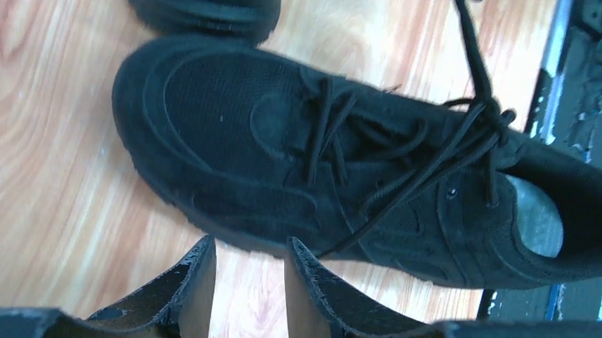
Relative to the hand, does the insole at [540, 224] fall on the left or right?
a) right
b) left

a) right

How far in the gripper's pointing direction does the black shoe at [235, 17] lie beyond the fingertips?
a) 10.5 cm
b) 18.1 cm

a) 10.5 cm

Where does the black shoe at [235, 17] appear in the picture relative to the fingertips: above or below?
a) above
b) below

a) above

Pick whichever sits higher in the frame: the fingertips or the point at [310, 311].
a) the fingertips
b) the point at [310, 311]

a) the fingertips

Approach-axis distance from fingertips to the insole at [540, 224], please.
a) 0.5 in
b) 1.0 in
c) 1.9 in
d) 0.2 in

c) 1.9 in

